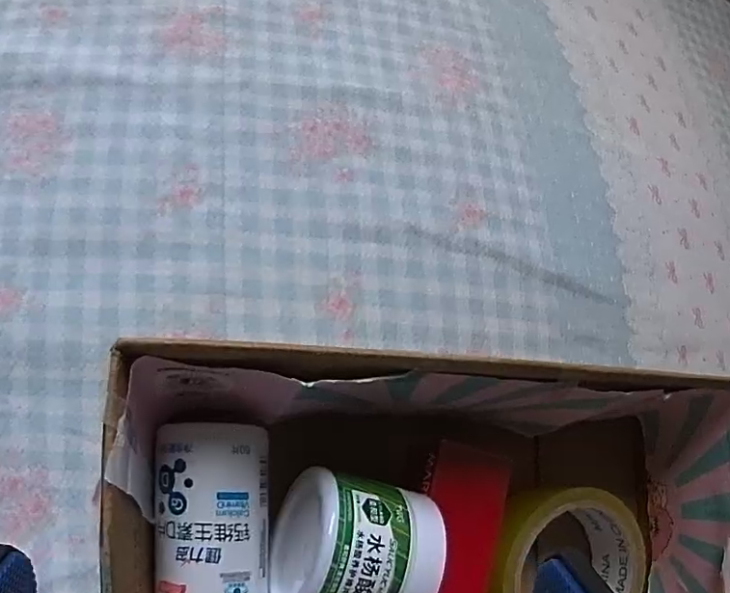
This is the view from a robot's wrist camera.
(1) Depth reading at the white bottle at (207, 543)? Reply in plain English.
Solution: The range from the camera to the white bottle at (207, 543) is 20.8 cm.
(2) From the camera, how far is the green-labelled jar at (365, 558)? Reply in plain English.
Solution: The green-labelled jar at (365, 558) is at a depth of 20.9 cm.
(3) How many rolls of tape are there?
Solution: Just one.
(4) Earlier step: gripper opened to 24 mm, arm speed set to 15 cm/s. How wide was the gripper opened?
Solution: The gripper was opened to 24 mm.
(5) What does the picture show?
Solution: An open cardboard box holding a few items, including white containers and something red, sits on checked fabric with a floral pattern.
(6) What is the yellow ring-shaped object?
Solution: It is a roll of tape.
